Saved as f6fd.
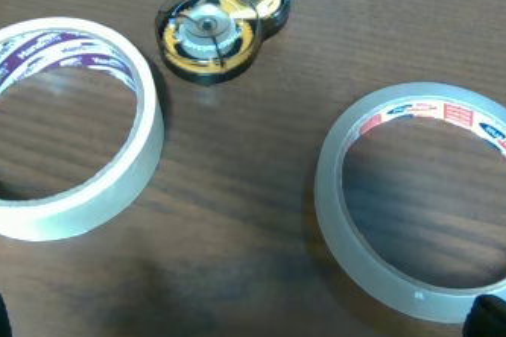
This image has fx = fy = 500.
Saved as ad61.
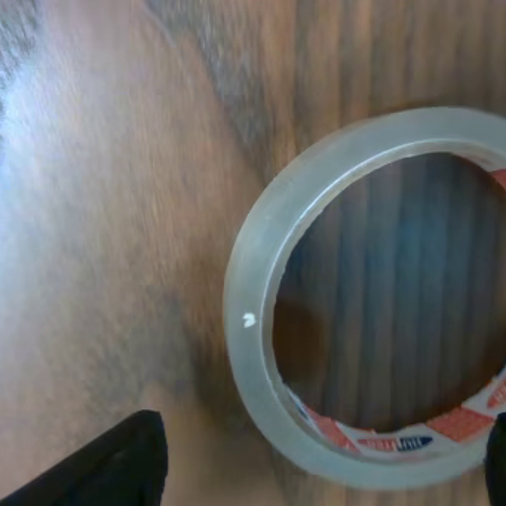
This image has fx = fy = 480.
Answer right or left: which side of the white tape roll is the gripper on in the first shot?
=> right
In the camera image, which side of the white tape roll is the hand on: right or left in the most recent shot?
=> left
